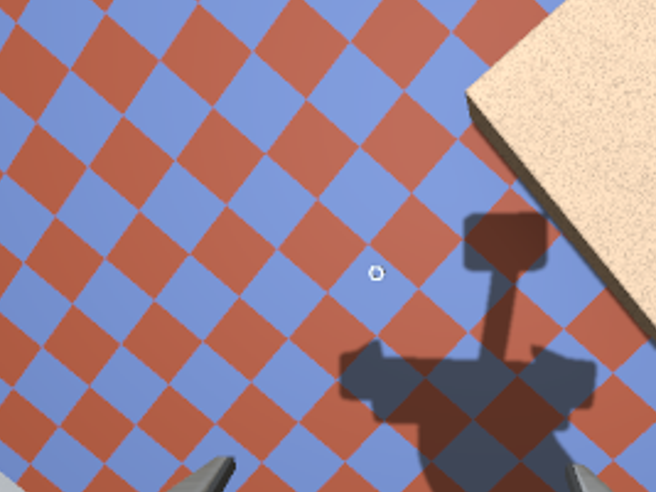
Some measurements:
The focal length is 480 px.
How much farther from the viewer is the spot at pixel (214, 434) than the spot at pixel (382, 325)?
Answer:
0.053 m
Depth-wise, which is further back, the spot at pixel (40, 185) or the spot at pixel (308, 212)?
Answer:
The spot at pixel (40, 185)
How far apart, point to point, are the spot at pixel (431, 409) and the spot at pixel (308, 212)?
Answer:
0.164 m
Which lies at the greater depth: the spot at pixel (35, 355) or the spot at pixel (421, 316)?
Answer:
The spot at pixel (35, 355)
what is distance between the spot at pixel (382, 325) and the spot at pixel (35, 355)
Answer:
0.272 m
Estimate depth: the spot at pixel (431, 409).
Answer:
0.334 m
